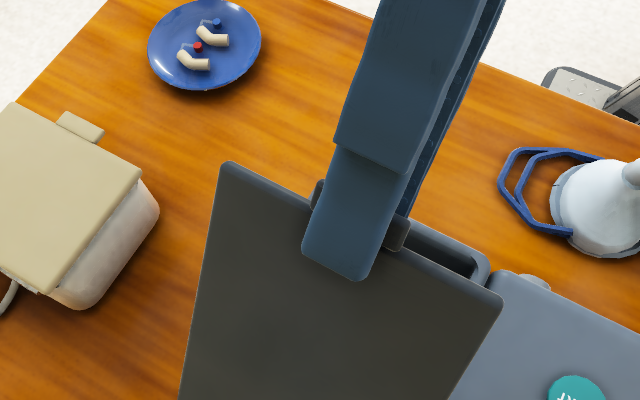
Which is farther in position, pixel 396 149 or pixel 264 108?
pixel 264 108

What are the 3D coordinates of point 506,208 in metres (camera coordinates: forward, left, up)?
(0.438, -0.142, -0.006)

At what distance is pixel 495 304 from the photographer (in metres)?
0.190

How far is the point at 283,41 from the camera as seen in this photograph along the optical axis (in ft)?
1.686

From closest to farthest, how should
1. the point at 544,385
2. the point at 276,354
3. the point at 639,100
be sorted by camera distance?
the point at 276,354, the point at 544,385, the point at 639,100

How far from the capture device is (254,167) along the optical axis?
0.461 metres

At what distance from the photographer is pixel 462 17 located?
14.7cm

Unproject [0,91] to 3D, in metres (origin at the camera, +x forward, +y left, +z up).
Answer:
(1.545, 0.859, 0.292)

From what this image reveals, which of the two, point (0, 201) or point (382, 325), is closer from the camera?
point (382, 325)

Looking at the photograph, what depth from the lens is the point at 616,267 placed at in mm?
415

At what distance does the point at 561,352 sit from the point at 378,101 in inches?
8.30

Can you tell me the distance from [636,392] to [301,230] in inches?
8.21

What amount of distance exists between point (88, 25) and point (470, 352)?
18.70 inches

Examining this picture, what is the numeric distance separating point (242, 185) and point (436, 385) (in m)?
0.104

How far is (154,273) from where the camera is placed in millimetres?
427

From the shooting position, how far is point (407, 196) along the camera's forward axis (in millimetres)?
222

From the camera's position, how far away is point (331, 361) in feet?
0.765

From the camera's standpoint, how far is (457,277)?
195 millimetres

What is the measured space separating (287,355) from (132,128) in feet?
1.002

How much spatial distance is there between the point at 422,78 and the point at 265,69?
362mm

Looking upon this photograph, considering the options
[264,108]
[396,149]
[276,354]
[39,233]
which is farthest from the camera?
[264,108]

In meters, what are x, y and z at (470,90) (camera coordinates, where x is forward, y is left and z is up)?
(0.484, -0.127, 0.092)

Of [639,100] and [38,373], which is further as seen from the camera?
[639,100]
